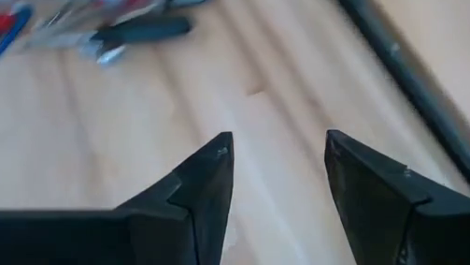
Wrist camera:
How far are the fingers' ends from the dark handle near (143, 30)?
29.8 centimeters
